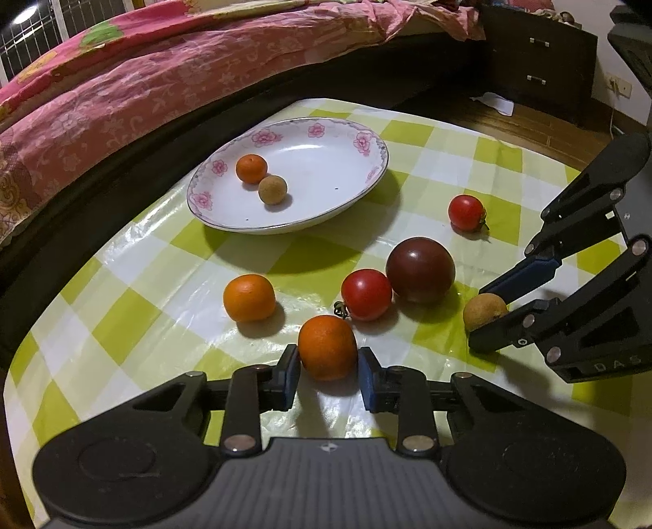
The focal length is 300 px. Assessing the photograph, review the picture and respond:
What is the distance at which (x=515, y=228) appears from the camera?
0.218m

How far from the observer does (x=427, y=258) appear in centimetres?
16.9

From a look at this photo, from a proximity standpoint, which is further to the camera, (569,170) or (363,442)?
(569,170)

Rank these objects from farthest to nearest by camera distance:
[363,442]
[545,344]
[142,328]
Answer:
[142,328] > [545,344] > [363,442]

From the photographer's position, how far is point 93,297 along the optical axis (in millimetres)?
224

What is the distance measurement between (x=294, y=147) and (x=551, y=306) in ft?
0.964

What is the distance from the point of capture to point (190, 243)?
10.00 inches

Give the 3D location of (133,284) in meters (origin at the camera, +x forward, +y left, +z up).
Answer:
(0.231, 0.173, -0.002)

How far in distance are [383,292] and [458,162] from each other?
0.200 meters

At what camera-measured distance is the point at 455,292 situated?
192 mm

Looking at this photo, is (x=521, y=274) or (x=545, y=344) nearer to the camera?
(x=545, y=344)

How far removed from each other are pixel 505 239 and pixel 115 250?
14.38 inches

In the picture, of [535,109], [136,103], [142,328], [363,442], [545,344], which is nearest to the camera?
[363,442]

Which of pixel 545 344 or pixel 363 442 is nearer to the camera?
pixel 363 442

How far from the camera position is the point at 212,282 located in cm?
22.3

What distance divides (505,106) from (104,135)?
4.782ft

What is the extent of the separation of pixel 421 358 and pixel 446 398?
0.253 feet

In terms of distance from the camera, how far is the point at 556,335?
3.87 inches

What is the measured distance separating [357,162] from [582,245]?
21.4 centimetres

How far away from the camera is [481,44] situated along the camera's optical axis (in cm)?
94.2

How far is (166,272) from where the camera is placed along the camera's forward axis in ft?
0.771

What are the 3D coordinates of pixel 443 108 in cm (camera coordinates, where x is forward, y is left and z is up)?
(101.3, -46.7, 70.2)

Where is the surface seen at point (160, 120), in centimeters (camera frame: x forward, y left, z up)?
(27.7, 19.4, 18.7)
